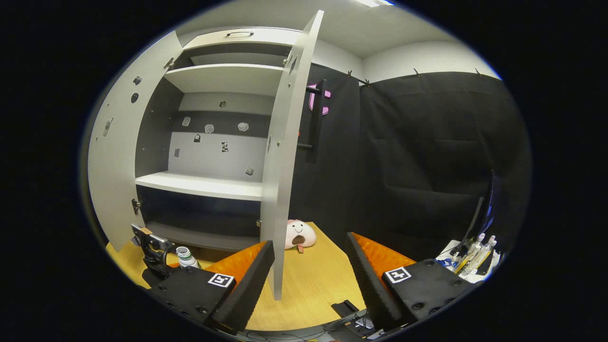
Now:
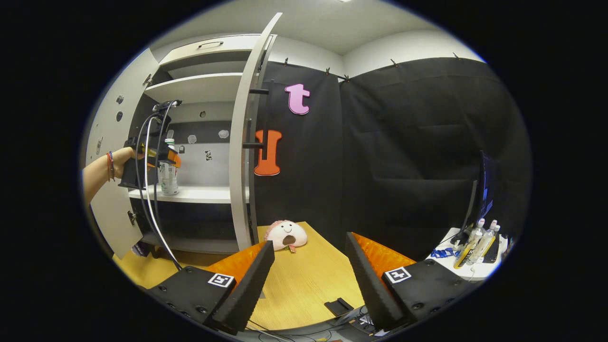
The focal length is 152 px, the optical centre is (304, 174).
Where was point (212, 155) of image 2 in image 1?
[229, 147]
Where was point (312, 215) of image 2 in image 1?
[320, 217]
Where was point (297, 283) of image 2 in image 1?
[305, 284]
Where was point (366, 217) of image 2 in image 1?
[373, 222]
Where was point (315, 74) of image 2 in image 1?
[337, 75]
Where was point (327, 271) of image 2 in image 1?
[333, 274]
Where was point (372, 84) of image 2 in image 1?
[393, 91]
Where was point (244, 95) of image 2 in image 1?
[300, 93]
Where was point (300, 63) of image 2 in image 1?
[323, 63]
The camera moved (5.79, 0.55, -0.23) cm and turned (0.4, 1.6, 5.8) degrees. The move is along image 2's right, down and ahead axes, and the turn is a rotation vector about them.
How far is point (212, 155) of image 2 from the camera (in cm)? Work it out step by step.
Same point in image 1: (229, 147)
Lens distortion: too large to triangulate
Estimated depth ≈ 57.0 cm
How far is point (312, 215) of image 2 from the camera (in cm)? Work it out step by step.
Same point in image 1: (320, 217)
Lens distortion: too large to triangulate
Estimated depth ≈ 97.7 cm
